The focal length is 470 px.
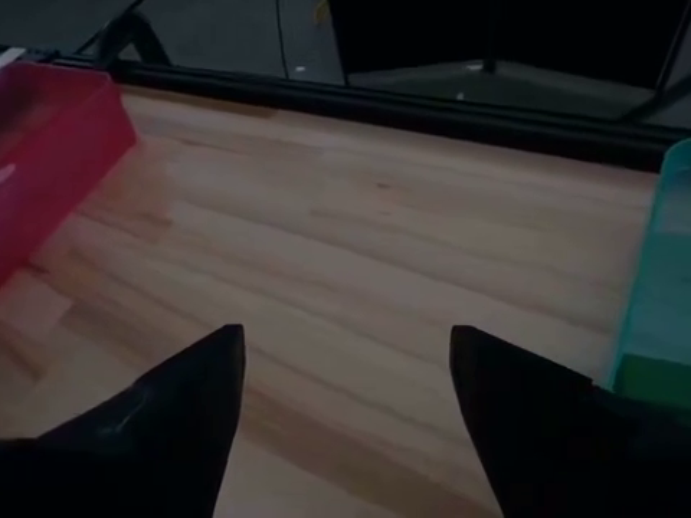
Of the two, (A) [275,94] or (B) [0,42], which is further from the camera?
(B) [0,42]

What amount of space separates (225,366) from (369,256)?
252mm

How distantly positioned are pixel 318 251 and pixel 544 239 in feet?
0.50

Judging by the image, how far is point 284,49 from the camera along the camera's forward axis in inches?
79.63

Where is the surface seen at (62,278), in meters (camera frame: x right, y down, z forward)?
(-0.238, 0.016, 0.373)

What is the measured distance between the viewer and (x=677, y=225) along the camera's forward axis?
0.30m

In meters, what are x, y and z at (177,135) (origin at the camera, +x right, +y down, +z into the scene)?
(-0.169, -0.124, 0.460)

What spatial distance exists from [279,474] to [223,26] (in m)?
2.45

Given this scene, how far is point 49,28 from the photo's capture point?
265.9 centimetres

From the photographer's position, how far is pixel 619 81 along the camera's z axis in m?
1.54

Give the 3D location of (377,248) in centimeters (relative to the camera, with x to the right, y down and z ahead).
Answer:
(2.2, -0.8, 33.6)

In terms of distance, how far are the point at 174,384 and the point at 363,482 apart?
0.21m

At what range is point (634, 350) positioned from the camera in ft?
0.86

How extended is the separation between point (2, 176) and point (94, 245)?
0.603 ft

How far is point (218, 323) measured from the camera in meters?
0.32

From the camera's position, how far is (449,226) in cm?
33.6

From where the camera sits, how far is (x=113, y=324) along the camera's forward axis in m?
0.34

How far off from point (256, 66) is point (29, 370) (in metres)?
1.90

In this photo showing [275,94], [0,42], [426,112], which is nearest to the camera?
[426,112]

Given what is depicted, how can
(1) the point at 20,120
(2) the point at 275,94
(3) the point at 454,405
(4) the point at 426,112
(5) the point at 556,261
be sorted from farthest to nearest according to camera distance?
(1) the point at 20,120 → (2) the point at 275,94 → (4) the point at 426,112 → (5) the point at 556,261 → (3) the point at 454,405

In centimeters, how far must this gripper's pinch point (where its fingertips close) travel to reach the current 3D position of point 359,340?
19.0

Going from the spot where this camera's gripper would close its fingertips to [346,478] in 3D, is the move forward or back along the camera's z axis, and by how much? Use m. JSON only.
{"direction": "forward", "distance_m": 0.142}

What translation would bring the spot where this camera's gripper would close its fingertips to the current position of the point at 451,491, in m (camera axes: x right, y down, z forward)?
(0.052, 0.099, 0.131)

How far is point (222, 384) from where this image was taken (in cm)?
8.4

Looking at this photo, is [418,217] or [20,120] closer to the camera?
[418,217]

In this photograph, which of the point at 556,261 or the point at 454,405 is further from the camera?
the point at 556,261

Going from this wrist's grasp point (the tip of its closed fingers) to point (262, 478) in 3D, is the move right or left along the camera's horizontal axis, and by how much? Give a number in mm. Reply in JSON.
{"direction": "left", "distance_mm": 48}
